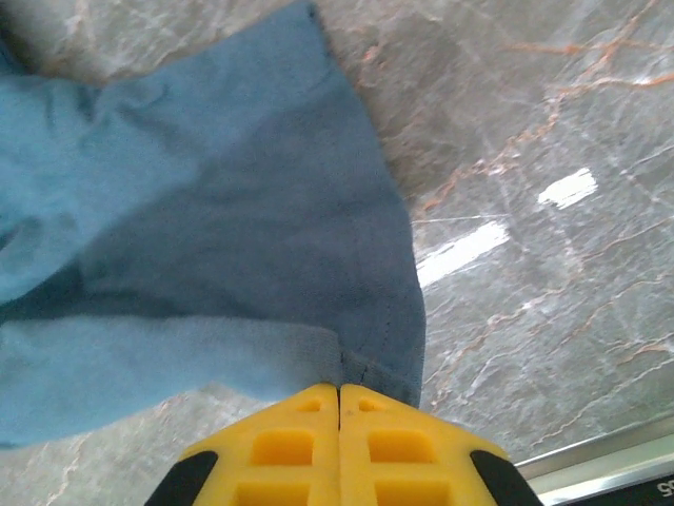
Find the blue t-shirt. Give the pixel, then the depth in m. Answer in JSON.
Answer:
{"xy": [212, 242], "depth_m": 0.160}

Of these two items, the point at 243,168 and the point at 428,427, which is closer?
the point at 428,427

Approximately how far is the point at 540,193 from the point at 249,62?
0.104 m

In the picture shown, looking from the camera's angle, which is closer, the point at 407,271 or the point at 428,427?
the point at 428,427

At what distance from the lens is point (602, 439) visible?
17.2 centimetres

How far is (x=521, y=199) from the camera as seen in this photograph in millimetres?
137

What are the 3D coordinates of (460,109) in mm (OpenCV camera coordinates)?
(38, -44, 129)

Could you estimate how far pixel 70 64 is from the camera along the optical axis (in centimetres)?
14.1

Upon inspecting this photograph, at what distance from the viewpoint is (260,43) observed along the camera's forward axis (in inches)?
5.05

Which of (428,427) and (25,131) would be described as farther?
(25,131)

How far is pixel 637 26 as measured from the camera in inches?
4.48

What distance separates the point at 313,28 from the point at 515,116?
0.222 feet

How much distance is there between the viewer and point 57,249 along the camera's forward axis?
0.559 ft

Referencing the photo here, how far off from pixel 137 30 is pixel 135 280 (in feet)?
0.309

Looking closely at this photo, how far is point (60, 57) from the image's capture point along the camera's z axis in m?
0.141

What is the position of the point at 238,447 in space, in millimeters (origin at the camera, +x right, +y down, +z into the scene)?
(-16, 31, 65)

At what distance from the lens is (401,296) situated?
149mm

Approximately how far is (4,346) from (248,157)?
0.138 meters
